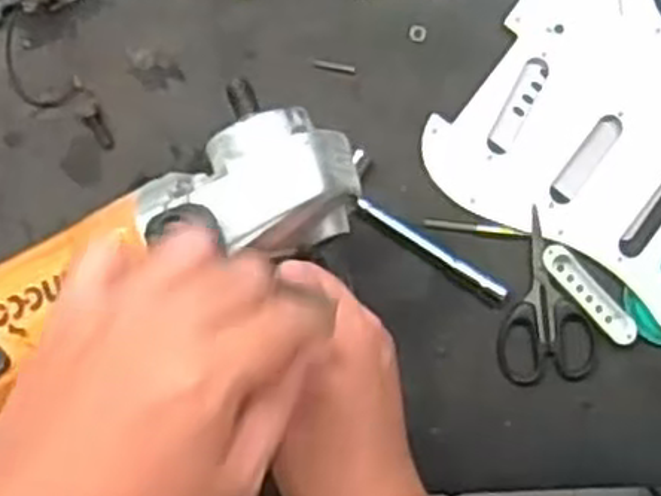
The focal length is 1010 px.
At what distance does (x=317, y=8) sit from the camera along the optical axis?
66.1 cm

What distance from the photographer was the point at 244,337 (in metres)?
0.380

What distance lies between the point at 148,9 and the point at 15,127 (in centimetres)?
11.0

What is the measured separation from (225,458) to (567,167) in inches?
14.52

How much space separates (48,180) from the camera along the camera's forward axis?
659mm

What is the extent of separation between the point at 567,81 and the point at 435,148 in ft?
0.323

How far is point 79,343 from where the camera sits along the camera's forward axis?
38.3 centimetres

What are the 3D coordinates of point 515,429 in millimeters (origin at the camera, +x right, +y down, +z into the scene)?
(122, 120, 658)

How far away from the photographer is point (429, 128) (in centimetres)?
66.2

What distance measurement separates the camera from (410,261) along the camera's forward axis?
25.54 inches

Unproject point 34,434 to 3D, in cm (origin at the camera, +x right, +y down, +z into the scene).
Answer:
(-10.3, 6.5, 37.3)

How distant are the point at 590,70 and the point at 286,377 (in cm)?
35.6

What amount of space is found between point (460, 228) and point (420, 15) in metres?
0.143

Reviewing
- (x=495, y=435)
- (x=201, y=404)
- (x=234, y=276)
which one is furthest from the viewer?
(x=495, y=435)

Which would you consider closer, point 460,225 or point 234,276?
point 234,276

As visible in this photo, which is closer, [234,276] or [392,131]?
[234,276]

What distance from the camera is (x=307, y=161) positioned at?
0.495 m

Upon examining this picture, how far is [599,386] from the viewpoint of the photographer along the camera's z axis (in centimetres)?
66.0

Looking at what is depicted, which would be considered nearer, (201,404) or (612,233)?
(201,404)

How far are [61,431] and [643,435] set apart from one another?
0.431m

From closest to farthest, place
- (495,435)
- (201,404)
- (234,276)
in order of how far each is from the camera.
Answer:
1. (201,404)
2. (234,276)
3. (495,435)

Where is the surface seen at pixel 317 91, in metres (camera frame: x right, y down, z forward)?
(-0.007, -0.101, 0.657)

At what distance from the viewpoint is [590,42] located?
0.649m
